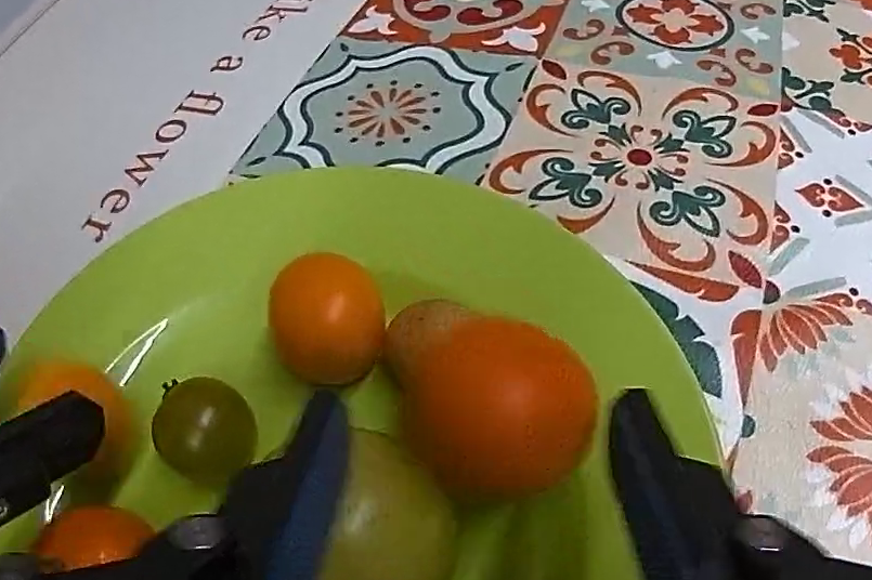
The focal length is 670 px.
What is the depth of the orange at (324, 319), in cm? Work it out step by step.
Physical size ≈ 3.1 cm
Endpoints: (269, 319), (384, 319)
Size in the image = 384 - 269 = 115 px
Distance = focal length * physical size / size in the image = 670 * 3.1 / 115 = 18.1 cm
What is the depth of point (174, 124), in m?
0.27
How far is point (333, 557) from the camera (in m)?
0.12
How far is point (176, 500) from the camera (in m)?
0.16
